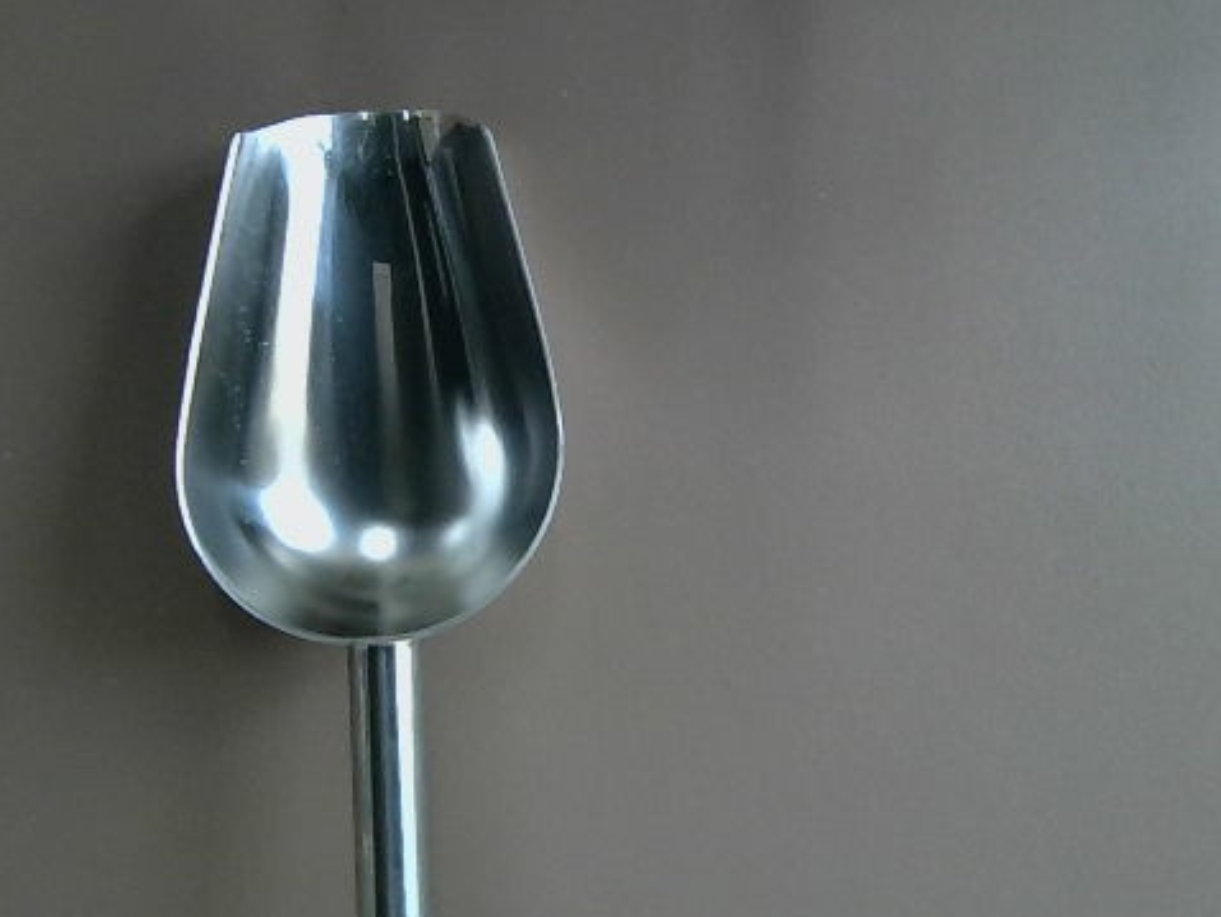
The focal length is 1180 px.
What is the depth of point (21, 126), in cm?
33.2
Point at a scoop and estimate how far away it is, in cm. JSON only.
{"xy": [371, 425], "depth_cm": 31.4}
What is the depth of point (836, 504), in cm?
33.8
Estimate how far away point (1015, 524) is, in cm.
33.9
